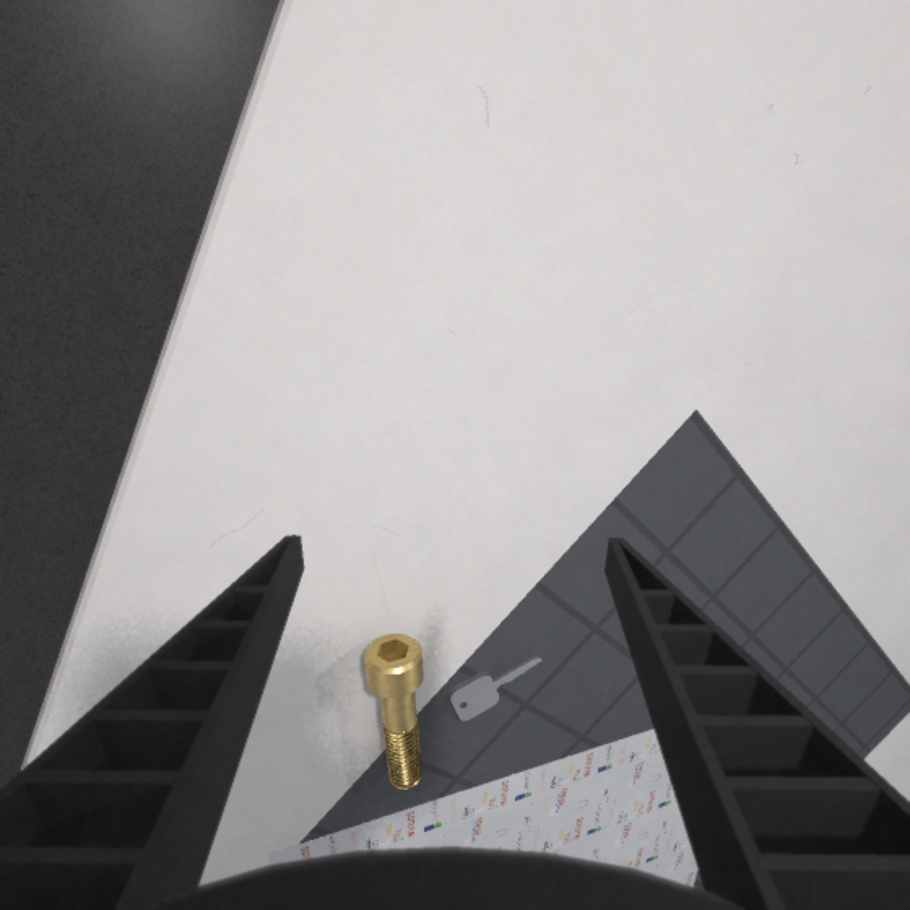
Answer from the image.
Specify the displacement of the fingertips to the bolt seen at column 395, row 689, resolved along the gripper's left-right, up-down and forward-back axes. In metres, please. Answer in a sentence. The fingertips will meet the bolt seen at column 395, row 689 after a gripper-frame move of 0.025 meters to the left, 0.127 meters down and 0.086 meters forward.
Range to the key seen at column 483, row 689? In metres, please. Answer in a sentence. From the viewpoint of this photo, the key seen at column 483, row 689 is 0.316 meters away.
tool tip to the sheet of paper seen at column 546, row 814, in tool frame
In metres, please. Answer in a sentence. The end effector reaches the sheet of paper seen at column 546, row 814 with its fingertips after moving 0.054 meters to the right, 0.282 meters down and 0.140 meters forward.
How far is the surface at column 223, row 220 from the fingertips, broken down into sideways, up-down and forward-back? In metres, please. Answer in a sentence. Measured from the fingertips in the gripper frame, the surface at column 223, row 220 lies 0.072 meters to the left, 0.056 meters up and 0.099 meters forward.
